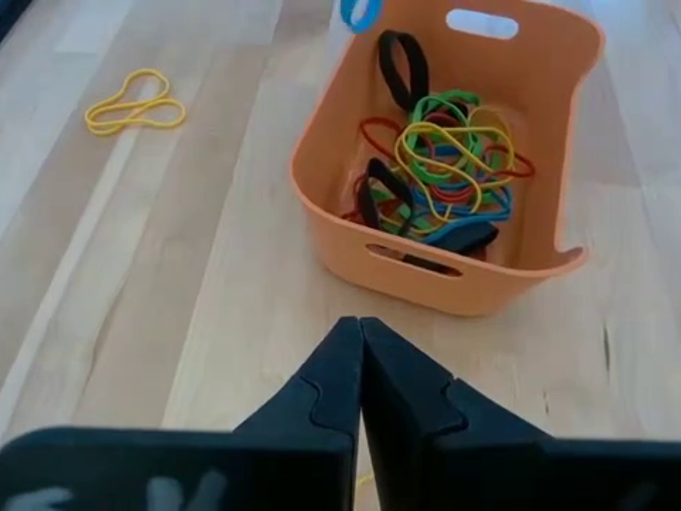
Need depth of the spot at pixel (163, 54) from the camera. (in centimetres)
It's about 38.3 cm away.

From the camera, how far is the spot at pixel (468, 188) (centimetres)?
29.7 cm.

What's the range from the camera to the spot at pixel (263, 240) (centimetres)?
I'd estimate 29.3 cm.

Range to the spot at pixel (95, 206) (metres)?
Roughly 0.300 m from the viewpoint.

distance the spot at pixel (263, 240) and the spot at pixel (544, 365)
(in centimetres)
approx 17.9 cm

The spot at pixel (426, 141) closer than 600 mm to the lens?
yes

